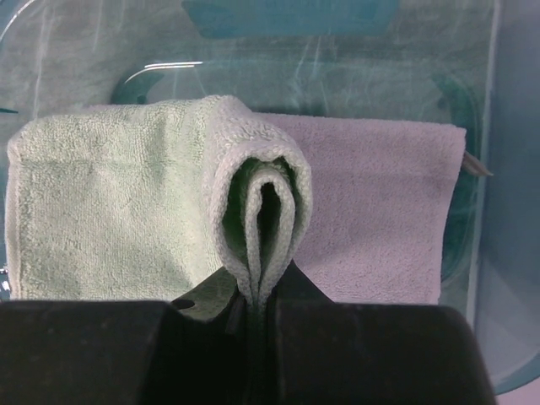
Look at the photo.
**Give me the range from the camera to the pale whitish-lilac folded towel at pixel (x=380, y=202). Give it in centimetres.**
about 22.5 cm

**Which of the sage green towel at pixel (x=109, y=202) and the spot at pixel (x=521, y=101) is at the greater distance from the camera?**
the spot at pixel (x=521, y=101)

**Depth check: which is nearer the camera, the spot at pixel (x=477, y=303) or the spot at pixel (x=191, y=148)?**
the spot at pixel (x=191, y=148)

**Which of these two is further from the camera: the spot at pixel (x=377, y=247), the spot at pixel (x=483, y=259)?**
the spot at pixel (x=483, y=259)

**Need the farther of the spot at pixel (x=133, y=35) and the spot at pixel (x=197, y=246) from the camera.**
the spot at pixel (x=133, y=35)

